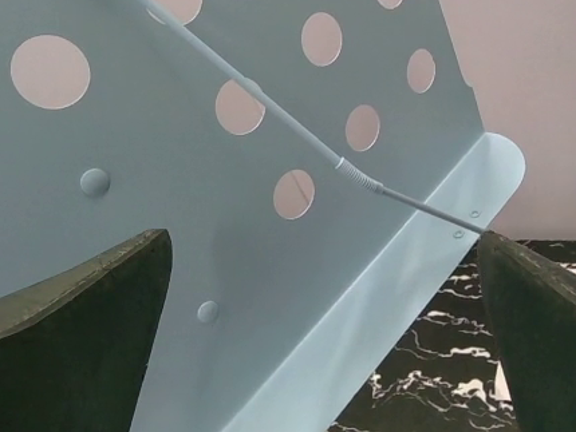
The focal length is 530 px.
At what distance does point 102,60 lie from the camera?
0.500 ft

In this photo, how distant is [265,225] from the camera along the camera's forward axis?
0.649 feet

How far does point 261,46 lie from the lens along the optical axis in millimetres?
180

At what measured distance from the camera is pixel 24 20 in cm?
13.9

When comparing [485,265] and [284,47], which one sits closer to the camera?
[485,265]

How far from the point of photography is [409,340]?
750 millimetres

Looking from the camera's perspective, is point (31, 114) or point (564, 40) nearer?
point (31, 114)

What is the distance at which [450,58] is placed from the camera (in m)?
0.243

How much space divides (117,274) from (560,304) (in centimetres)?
9.0

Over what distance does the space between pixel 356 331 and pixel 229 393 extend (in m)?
0.055

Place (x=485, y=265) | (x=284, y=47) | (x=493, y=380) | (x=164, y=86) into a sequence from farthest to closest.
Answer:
(x=493, y=380), (x=284, y=47), (x=164, y=86), (x=485, y=265)

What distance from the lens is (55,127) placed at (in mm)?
150

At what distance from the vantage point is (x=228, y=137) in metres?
0.182

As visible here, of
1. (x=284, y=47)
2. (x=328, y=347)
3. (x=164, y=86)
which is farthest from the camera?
(x=328, y=347)

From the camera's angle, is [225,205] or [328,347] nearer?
[225,205]

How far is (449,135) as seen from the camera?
0.255m

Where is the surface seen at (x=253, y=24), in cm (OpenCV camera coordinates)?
(-1.2, -6.5, 17.7)

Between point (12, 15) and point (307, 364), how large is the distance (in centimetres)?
14.9

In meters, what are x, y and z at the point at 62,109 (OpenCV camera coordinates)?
(-0.063, -0.030, 0.150)

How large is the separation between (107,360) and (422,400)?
0.630 m

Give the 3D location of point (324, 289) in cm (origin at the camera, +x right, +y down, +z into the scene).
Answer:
(1.5, 2.9, 21.3)

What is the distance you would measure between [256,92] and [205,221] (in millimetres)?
48

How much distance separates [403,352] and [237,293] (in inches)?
23.46
